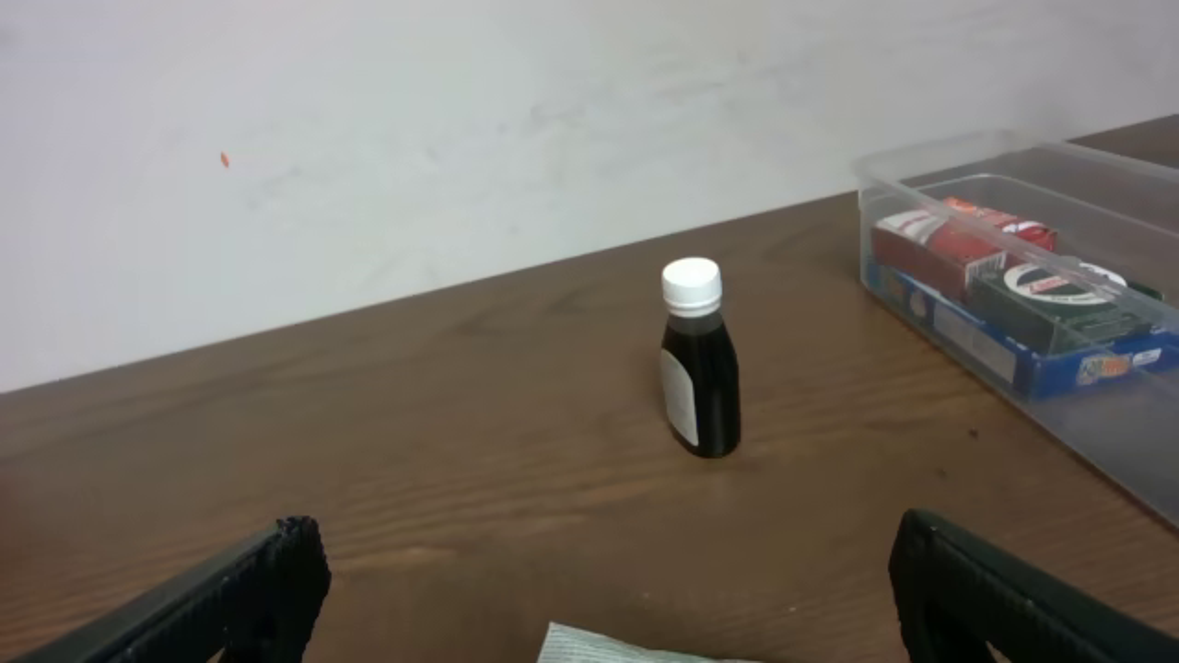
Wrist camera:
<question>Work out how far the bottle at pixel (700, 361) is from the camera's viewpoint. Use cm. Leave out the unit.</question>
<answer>31.3</answer>
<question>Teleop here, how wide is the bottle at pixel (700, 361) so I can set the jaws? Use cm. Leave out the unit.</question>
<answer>4.0</answer>
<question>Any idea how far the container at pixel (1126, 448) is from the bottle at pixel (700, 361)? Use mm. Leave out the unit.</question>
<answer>198</answer>
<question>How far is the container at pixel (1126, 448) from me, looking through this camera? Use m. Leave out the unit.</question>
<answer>0.273</answer>
